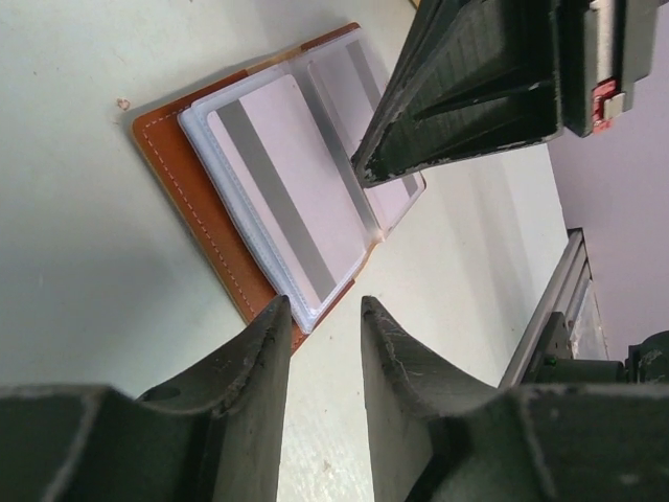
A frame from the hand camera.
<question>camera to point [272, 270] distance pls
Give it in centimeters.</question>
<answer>I'd say 16.9 centimeters.</answer>
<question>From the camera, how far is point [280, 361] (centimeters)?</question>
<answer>11.1 centimeters, roughly.</answer>
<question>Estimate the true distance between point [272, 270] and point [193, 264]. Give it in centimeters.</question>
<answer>2.9 centimeters or so.</answer>
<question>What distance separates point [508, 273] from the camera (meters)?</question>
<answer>Point [508, 273] sits about 0.396 meters away.</answer>
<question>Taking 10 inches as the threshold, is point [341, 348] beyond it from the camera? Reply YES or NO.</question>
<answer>NO</answer>
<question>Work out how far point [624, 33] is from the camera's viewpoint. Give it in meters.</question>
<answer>It's 0.141 meters away.</answer>
